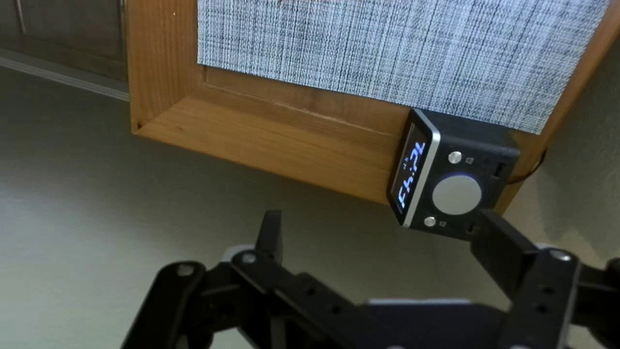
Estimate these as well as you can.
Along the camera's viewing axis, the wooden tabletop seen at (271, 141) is 375mm out.
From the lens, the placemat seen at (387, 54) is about 312mm away.
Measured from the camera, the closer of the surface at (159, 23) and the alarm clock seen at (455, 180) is the alarm clock seen at (455, 180).
